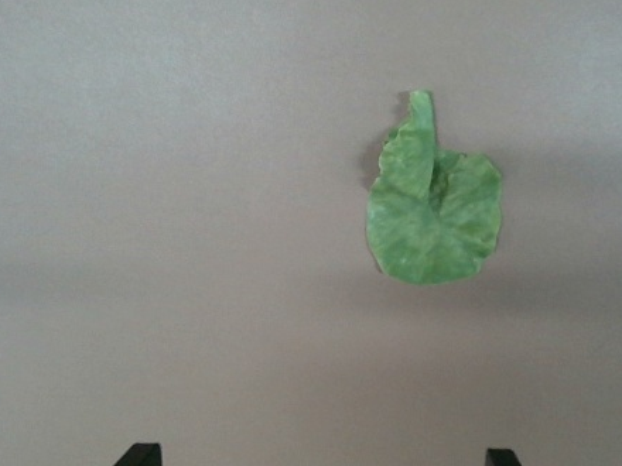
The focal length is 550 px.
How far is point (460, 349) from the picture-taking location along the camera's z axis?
1.472ft

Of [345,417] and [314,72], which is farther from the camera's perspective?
[345,417]

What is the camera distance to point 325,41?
15.75 inches

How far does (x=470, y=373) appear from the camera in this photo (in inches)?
17.83

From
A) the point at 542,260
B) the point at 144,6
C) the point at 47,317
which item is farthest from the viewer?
the point at 47,317

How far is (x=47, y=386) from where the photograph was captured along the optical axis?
472mm

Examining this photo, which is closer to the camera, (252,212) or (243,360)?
(252,212)

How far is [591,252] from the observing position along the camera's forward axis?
1.393 feet

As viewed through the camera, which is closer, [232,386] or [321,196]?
[321,196]

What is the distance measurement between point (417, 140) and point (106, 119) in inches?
8.97

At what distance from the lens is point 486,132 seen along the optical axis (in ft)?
1.340

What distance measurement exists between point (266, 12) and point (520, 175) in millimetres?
223

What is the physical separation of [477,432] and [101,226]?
1.178ft

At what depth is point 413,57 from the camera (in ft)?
1.310

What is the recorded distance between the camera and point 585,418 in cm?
45.8

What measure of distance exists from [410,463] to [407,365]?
0.099 meters

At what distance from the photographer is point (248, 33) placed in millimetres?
401

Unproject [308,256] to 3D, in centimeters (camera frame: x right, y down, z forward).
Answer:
(-0.1, 1.9, 43.6)

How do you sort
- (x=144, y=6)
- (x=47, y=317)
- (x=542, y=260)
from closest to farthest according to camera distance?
(x=144, y=6) → (x=542, y=260) → (x=47, y=317)

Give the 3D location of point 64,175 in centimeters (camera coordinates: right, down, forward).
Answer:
(-18.4, -4.2, 43.0)

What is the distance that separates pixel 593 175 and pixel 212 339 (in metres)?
0.331

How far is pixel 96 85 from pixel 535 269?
0.361 metres

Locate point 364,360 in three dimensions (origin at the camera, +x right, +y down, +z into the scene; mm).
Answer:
(45, 108, 454)
